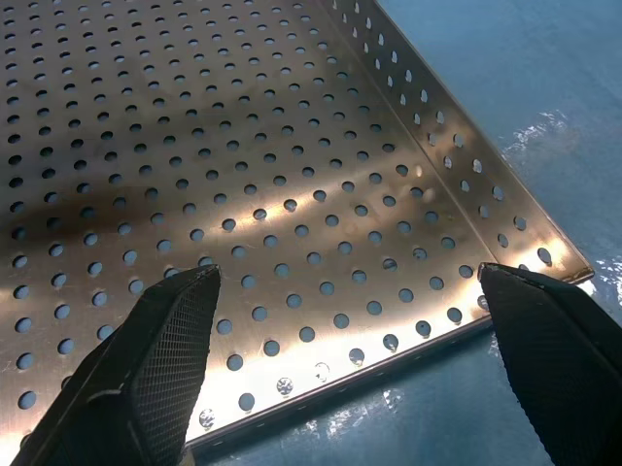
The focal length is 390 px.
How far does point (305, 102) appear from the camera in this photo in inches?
9.42

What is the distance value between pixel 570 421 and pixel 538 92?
25.8 cm

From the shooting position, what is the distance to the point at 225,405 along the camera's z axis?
0.157 metres

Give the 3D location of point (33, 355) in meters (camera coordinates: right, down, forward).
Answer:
(-0.117, 0.054, 0.164)

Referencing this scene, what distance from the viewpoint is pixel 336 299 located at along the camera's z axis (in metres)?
0.177

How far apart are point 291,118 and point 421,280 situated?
0.121m

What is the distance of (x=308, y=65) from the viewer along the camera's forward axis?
0.841 feet

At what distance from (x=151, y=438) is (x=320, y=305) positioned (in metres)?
0.118

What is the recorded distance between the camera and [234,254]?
18.8cm

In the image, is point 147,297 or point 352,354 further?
point 352,354

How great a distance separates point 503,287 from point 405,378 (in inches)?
3.59

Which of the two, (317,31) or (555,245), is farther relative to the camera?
(317,31)

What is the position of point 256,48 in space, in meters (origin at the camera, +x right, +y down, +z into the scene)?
(-0.034, -0.127, 0.264)

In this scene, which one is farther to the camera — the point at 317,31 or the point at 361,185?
the point at 317,31

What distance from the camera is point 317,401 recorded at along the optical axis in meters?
0.159

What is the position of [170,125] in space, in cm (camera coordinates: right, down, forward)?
(-8.1, -6.4, 22.9)

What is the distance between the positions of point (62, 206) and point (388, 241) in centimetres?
17.0

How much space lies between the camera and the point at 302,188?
0.206m

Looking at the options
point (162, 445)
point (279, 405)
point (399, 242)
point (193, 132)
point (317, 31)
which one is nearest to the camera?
point (162, 445)

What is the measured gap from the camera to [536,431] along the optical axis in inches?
3.01

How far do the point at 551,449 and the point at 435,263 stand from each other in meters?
0.119

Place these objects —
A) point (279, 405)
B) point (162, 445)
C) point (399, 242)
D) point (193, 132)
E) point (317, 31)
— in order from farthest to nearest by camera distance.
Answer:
point (317, 31)
point (193, 132)
point (399, 242)
point (279, 405)
point (162, 445)

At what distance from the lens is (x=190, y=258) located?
187 millimetres
